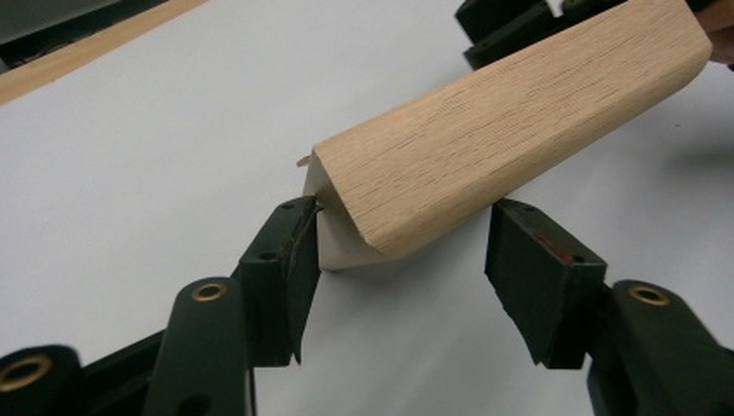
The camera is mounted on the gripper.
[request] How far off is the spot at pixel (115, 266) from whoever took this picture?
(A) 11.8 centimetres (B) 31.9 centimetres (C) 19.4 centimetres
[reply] C
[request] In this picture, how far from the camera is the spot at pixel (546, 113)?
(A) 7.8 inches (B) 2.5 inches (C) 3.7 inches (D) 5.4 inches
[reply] C
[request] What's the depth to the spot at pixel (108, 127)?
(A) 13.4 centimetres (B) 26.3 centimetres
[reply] B
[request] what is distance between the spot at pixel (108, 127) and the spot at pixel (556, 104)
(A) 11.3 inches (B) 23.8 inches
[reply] A
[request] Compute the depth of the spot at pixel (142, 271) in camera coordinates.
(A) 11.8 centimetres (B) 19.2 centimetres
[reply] B
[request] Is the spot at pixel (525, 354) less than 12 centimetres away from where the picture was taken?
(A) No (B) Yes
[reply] A
